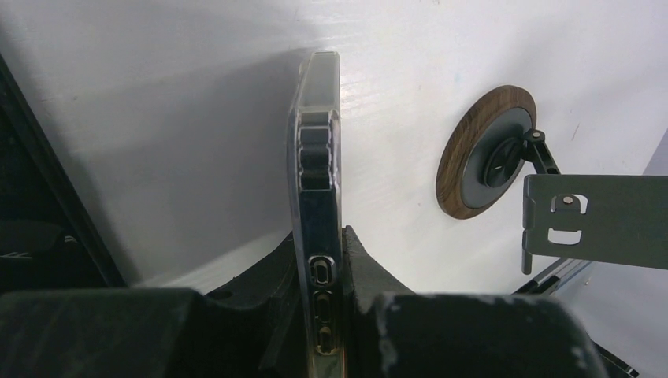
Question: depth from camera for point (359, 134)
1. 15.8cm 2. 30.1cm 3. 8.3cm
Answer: 1

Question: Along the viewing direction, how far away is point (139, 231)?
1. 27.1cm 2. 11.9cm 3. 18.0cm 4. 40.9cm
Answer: 2

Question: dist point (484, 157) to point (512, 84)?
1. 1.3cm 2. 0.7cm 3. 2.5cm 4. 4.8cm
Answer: 4

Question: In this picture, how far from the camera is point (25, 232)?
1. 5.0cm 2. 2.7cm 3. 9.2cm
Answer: 3

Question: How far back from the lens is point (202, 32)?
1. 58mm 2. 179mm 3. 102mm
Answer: 3

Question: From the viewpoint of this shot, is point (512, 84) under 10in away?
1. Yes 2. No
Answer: 1

